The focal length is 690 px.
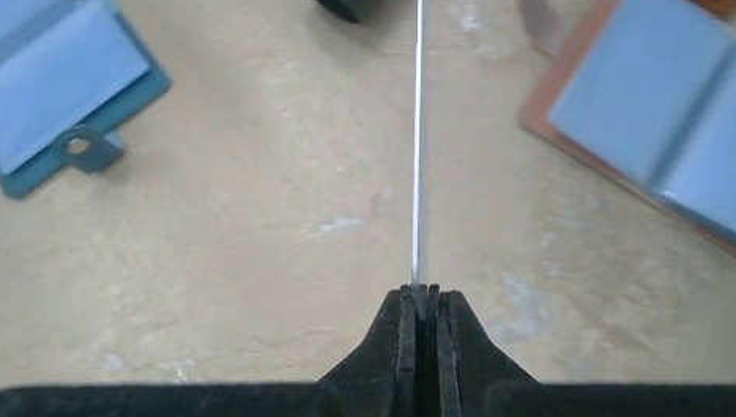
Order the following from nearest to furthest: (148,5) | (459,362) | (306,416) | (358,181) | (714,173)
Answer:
1. (306,416)
2. (459,362)
3. (714,173)
4. (358,181)
5. (148,5)

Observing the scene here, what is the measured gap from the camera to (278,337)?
34.7 cm

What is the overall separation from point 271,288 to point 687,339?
7.98 inches

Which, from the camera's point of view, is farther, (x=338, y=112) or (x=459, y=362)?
(x=338, y=112)

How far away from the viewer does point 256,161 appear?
368mm

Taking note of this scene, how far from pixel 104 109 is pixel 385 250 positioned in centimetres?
17.3

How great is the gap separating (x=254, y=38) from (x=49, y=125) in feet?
0.390

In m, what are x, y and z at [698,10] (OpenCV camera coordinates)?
(0.170, -0.102, 0.329)

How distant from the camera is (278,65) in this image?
1.237 ft

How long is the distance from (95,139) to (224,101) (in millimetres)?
67

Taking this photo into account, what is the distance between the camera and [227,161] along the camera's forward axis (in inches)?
14.59

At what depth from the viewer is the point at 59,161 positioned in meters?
0.382

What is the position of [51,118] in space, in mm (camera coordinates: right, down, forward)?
(-170, -49, 385)

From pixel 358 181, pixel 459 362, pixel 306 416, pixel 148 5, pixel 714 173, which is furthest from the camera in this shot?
pixel 148 5

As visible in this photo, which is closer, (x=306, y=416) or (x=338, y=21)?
(x=306, y=416)

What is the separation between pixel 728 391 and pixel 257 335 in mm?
328

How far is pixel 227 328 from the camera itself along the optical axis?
1.156 ft

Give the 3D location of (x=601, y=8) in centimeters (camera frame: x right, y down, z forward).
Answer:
(12.2, -10.5, 34.2)

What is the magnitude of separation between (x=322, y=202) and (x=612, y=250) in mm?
148

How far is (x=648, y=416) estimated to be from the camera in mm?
33

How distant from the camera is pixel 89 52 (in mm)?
391

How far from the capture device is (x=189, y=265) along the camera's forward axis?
0.363 meters

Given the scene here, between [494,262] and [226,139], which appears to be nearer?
[494,262]
